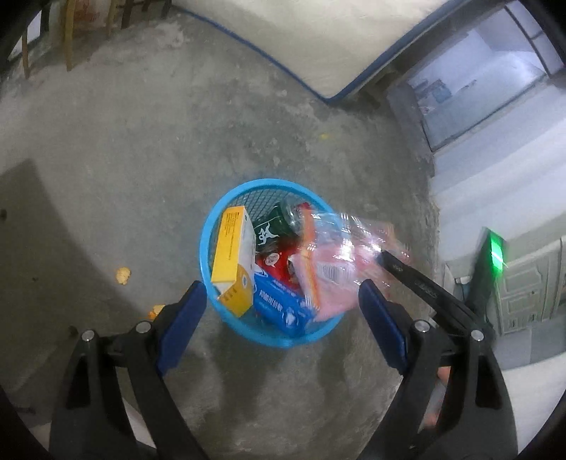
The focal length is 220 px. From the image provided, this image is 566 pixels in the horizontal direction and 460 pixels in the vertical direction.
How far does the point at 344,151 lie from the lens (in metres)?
0.866

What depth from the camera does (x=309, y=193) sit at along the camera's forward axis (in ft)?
1.177

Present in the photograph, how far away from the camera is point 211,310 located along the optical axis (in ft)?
1.365

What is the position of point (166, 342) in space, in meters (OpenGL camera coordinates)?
(-0.049, -0.050, -0.072)

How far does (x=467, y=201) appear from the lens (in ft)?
3.357

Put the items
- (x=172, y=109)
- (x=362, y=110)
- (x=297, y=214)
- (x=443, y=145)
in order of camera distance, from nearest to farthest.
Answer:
(x=297, y=214)
(x=172, y=109)
(x=362, y=110)
(x=443, y=145)

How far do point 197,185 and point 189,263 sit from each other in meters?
0.192

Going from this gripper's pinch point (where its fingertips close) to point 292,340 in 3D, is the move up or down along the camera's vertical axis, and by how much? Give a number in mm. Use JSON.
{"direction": "down", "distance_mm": 120}

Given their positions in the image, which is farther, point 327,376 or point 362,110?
point 362,110

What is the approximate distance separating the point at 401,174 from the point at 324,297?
1.098 meters

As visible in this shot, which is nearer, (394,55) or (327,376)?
(327,376)

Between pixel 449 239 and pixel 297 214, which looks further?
pixel 449 239

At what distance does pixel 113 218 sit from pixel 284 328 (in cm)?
41.5

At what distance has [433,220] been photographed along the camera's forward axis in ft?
3.784

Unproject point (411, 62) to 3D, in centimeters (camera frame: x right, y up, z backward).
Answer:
(109.4, 139.6, -122.4)

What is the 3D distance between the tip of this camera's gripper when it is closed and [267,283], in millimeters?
179

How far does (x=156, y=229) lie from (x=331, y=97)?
95.8 cm

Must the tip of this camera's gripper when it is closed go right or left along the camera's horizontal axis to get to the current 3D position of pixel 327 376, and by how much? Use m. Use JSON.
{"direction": "right", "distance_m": 0.117}

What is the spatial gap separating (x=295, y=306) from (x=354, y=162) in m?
0.765

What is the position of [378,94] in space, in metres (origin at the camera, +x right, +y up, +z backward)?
(0.776, 1.070, -1.430)

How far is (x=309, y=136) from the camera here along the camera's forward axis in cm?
78.2

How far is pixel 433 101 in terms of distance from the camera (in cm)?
222.3

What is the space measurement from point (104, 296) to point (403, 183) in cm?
134.3

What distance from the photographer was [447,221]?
110.2 cm

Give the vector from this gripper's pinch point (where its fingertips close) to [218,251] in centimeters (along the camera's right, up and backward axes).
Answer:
(-8.1, 0.2, -12.7)

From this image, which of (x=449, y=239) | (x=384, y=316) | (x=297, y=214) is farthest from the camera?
(x=449, y=239)

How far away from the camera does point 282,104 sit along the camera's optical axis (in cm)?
78.2
